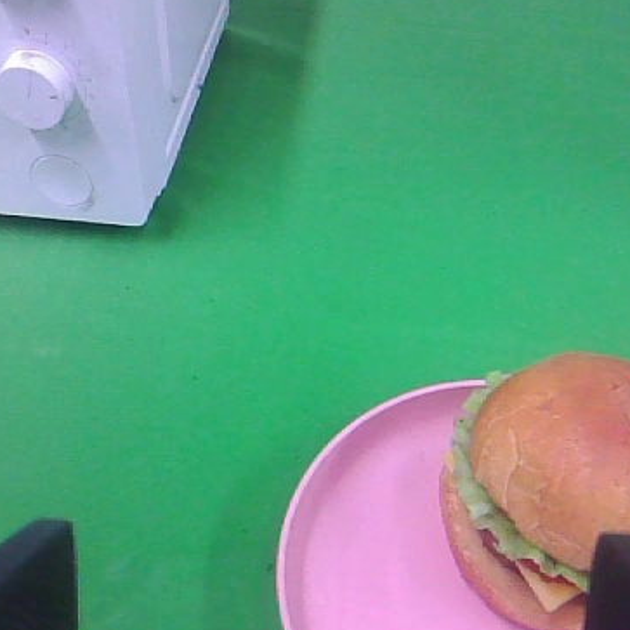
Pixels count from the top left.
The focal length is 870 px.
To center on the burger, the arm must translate right.
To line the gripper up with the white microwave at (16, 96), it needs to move one hundred fifty-seven millimetres to the left.
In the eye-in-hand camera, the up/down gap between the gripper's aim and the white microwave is forty millimetres up.
